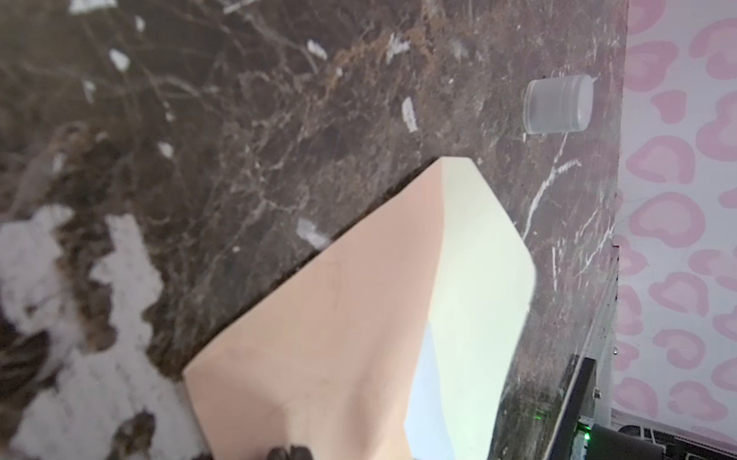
Prompt: When you look at this photo, can you tell me which of the two, the pale bluish-white wedge at pixel x=428, y=377 or the translucent glue cap at pixel x=557, y=105, is positioned farther away from the camera that took it? Reply in plain English.
Response: Looking at the pale bluish-white wedge at pixel x=428, y=377 and the translucent glue cap at pixel x=557, y=105, the one further back is the translucent glue cap.

Prompt: Measured from the camera, is the spot at x=420, y=405 farther than the spot at x=348, y=209?
Response: Yes

Prompt: What's the depth to the spot at x=522, y=101? Reply in plain English.
Response: The distance from the camera to the spot at x=522, y=101 is 22.7cm.

Prompt: quick check: the spot at x=221, y=239 or the spot at x=680, y=158 closer to cam? Reply in plain English.
Response: In this photo, of the spot at x=221, y=239 and the spot at x=680, y=158, the one closer to the camera is the spot at x=221, y=239.

Prompt: Would you say the spot at x=734, y=295 sits under 100cm away from the camera?
Response: Yes

Prompt: How far from the spot at x=348, y=209 is the translucent glue cap at pixel x=557, y=105? Reply in plain English.
Response: Straight-line distance, the translucent glue cap at pixel x=557, y=105 to the spot at x=348, y=209: 15.7cm.

